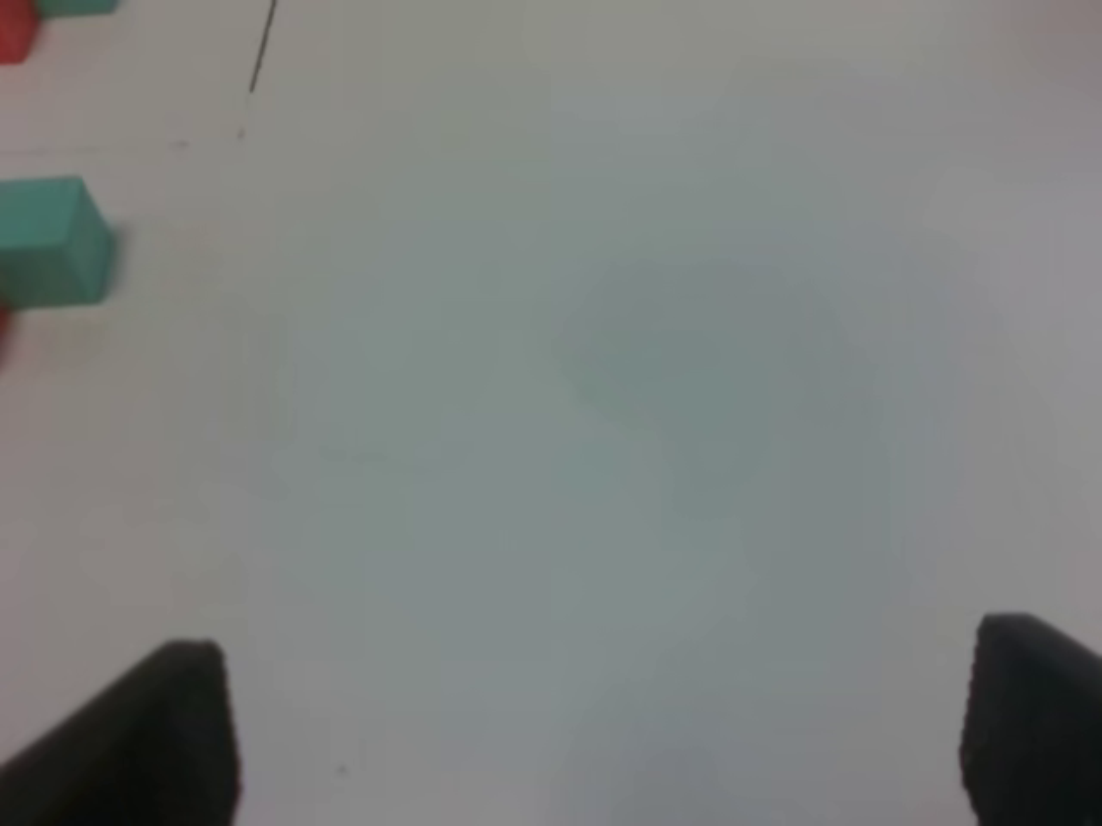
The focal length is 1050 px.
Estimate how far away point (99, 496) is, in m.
0.412
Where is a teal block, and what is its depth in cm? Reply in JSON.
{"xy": [55, 241], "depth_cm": 44.0}
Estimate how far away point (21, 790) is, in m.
0.086
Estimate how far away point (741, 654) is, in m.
0.369
